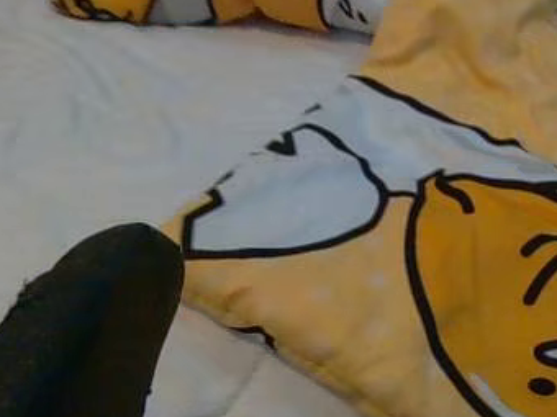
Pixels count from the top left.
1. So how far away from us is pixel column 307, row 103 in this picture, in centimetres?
It's roughly 44.3 centimetres from the lens.
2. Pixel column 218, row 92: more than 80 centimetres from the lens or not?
Nope.
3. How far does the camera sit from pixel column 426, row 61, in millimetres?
Close to 431 millimetres.
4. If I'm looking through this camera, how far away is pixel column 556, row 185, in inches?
Pixel column 556, row 185 sits about 13.2 inches away.
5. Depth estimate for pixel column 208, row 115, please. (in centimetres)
Close to 45.0 centimetres.
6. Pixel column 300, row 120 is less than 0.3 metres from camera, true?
Nope.
